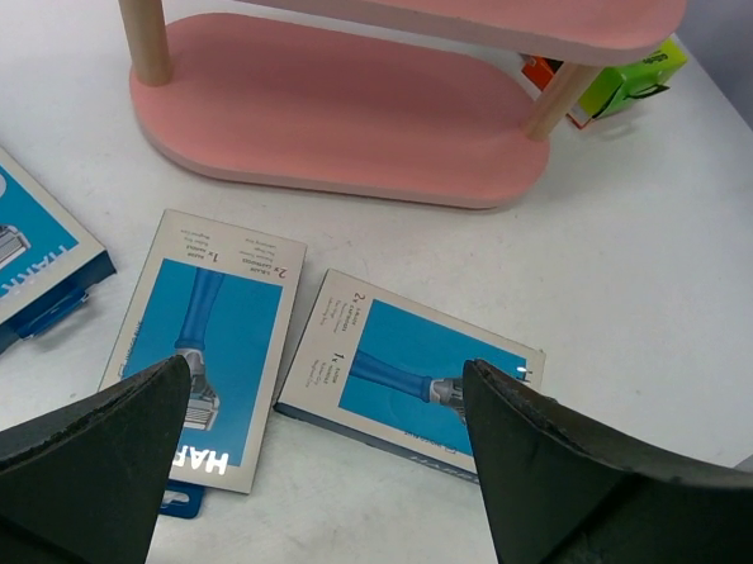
With respect to the picture, does the blue-and-white pack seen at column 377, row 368 head down or up to reach the pink top board seen at column 591, row 32? up
Imagine someone sliding the blue-and-white pack over to the pink top board seen at column 591, row 32. Right or left, in the image? right
